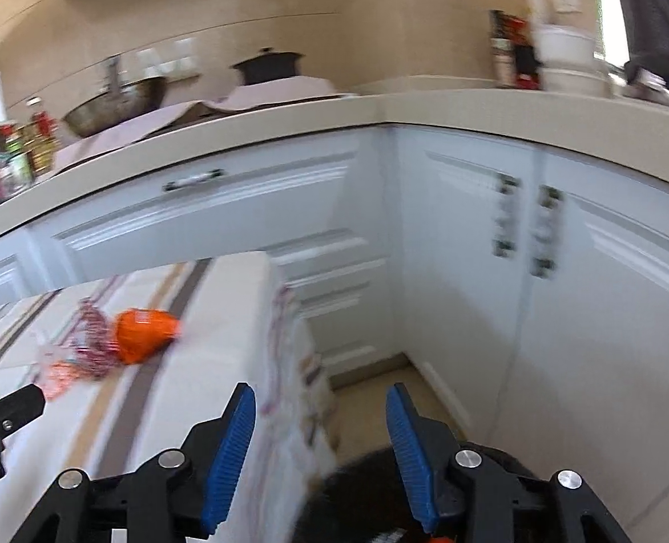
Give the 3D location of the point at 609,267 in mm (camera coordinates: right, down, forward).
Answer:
(304, -13, 302)

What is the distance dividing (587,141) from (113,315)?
1.783 ft

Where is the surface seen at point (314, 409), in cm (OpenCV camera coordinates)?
(-2.9, 21.0, 51.1)

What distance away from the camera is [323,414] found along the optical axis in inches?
21.66

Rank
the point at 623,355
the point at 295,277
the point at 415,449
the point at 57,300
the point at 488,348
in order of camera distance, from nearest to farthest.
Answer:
the point at 415,449 → the point at 623,355 → the point at 57,300 → the point at 488,348 → the point at 295,277

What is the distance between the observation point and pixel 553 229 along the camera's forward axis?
369 millimetres

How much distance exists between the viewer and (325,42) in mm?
1073

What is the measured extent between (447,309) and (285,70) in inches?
28.42

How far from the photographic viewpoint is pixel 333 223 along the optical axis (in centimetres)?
76.4

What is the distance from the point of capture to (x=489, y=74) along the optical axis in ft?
2.559

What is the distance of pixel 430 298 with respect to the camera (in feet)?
2.496

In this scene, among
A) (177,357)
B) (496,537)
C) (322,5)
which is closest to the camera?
(496,537)

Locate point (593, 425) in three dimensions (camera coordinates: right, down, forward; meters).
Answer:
(0.347, 0.191, 0.338)

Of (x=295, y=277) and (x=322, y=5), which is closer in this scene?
(x=295, y=277)

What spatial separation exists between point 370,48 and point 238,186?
2.005ft

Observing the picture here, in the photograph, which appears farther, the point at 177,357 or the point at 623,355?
the point at 623,355

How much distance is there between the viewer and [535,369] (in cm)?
45.7

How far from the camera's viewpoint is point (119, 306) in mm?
365

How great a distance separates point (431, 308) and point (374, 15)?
2.656 ft

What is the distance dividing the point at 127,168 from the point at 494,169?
2.053 ft

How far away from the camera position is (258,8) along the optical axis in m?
0.954

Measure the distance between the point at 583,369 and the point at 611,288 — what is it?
120mm
